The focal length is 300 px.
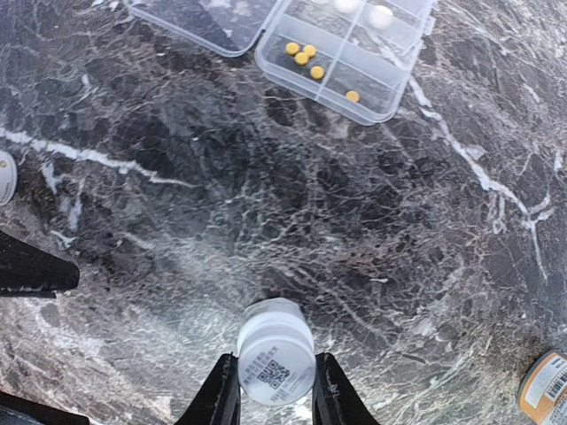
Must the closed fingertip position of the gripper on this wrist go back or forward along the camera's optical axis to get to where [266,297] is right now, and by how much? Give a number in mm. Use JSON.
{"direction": "forward", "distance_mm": 45}

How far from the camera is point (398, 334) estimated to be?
0.458 feet

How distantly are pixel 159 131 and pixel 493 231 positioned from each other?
181 mm

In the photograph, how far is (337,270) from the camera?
0.452ft

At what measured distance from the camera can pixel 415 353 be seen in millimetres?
140

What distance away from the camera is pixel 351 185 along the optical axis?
0.135 meters

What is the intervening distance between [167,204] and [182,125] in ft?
0.123

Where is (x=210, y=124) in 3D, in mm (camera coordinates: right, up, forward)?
(-30, 41, 134)

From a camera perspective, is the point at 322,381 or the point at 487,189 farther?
the point at 487,189

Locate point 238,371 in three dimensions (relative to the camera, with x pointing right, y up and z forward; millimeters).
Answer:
(-11, -49, 86)

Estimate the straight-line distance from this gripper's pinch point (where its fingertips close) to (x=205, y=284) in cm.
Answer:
5.9

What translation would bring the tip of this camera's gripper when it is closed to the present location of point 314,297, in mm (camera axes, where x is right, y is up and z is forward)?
(18, 12, 45)

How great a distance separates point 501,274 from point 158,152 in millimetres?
195

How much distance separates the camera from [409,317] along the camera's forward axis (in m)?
0.139

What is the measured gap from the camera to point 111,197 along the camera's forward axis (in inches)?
5.36

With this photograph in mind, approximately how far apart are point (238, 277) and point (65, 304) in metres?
0.106

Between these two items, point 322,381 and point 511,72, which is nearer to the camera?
point 322,381

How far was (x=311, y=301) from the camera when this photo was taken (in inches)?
5.46

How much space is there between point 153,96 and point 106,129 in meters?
0.030

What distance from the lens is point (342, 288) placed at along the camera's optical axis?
0.138m

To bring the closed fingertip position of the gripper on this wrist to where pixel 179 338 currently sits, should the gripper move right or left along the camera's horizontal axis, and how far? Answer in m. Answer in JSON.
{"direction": "left", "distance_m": 0.049}

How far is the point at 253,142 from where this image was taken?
134 mm

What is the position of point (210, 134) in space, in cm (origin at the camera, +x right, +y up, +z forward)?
(-3.0, 3.6, 13.4)

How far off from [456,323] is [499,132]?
108mm

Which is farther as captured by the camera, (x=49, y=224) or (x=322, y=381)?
(x=49, y=224)
